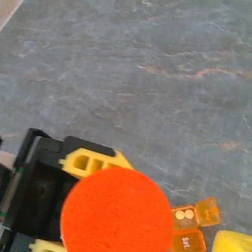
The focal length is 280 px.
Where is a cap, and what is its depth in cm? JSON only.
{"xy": [116, 225], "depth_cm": 11.8}
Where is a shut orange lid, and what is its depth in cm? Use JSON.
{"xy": [188, 242], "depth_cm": 32.6}
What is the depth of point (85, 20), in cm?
52.9
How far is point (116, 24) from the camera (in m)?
0.492
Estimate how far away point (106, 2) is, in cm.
51.7
